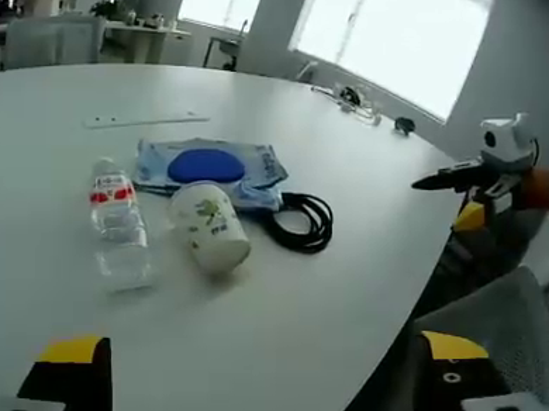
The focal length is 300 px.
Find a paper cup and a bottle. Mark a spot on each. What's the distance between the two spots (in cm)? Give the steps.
Paper cup: pixel (202, 211), depth ~ 28.8 cm
Bottle: pixel (123, 255), depth ~ 23.9 cm
Gap in the image plane ~ 7.4 cm
Depth gap = 28.8 - 23.9 = 4.9 cm
Straight-line distance = sqrt(gap in the image plane**2 + depth gap**2) = sqrt(7.4**2 + 4.9**2) = 8.9 cm
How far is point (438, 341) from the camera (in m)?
0.084
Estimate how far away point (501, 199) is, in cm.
30.2
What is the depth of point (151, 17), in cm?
282.2
